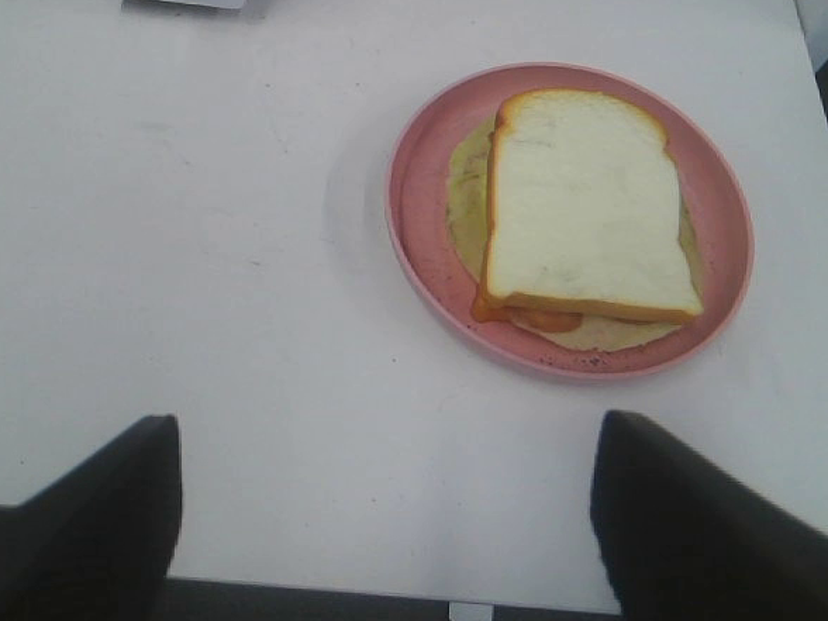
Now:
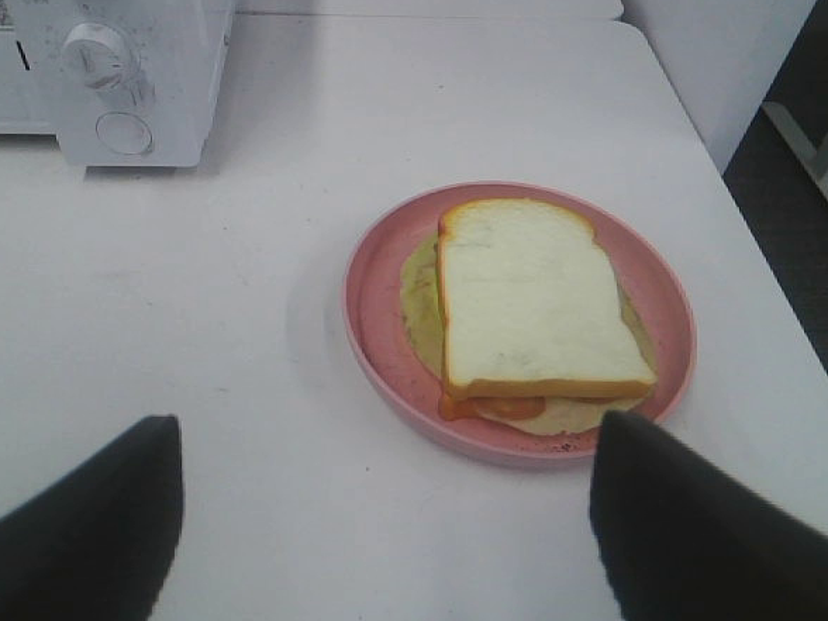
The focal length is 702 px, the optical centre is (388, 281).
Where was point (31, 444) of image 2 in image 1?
[67, 298]
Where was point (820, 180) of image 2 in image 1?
out of view
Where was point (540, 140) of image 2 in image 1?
[622, 12]
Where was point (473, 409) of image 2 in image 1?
[507, 316]
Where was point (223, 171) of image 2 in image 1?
[269, 16]
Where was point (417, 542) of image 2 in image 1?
[434, 438]
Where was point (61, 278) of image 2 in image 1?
[96, 123]
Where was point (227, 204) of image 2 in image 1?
[272, 57]
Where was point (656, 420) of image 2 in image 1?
[693, 350]
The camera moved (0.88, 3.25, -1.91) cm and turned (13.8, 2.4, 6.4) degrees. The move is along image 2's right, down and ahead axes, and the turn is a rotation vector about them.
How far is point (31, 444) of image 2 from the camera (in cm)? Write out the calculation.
In image 1: (67, 298)
Lens distortion: small
With the camera's turn undone = (67, 298) rotated by (-13.8, -2.4, -6.4) degrees = (30, 514)
Parallax in y = 514 - 444 = 70 px
Pixels from centre = 514 - 281 = 233 px
Depth = (focal length · move down - pixels from centre · move ahead) / parallax = (702 · 3.25 - 233 · (-1.91)) / 70 = (2281.5 - (-445.03)) / 70 = 2726.53 / 70 = 39.0 cm
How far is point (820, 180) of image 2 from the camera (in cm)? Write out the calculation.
In image 1: out of view, so can't triangulate
Depth ≈ 172.9 cm
